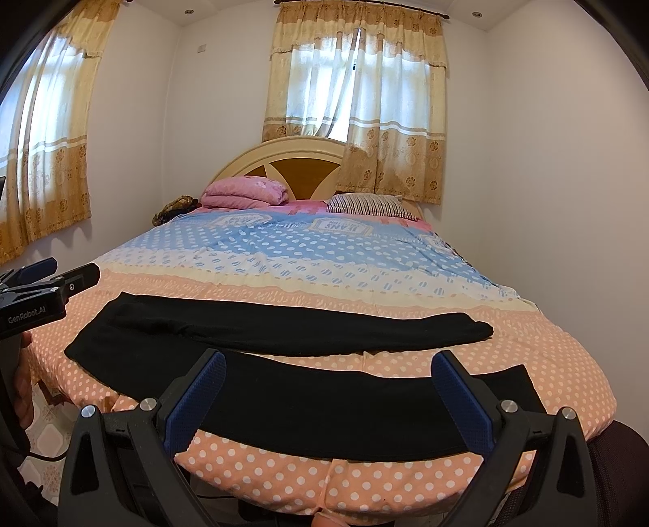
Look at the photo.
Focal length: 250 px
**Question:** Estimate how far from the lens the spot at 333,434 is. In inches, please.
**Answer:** 9.8

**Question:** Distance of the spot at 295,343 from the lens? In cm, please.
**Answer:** 37.6

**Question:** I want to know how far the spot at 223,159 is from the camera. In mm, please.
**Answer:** 1839

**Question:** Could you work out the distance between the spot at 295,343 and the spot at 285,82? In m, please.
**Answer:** 2.046

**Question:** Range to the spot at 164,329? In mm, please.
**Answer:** 372

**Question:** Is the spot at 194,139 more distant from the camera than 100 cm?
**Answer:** Yes

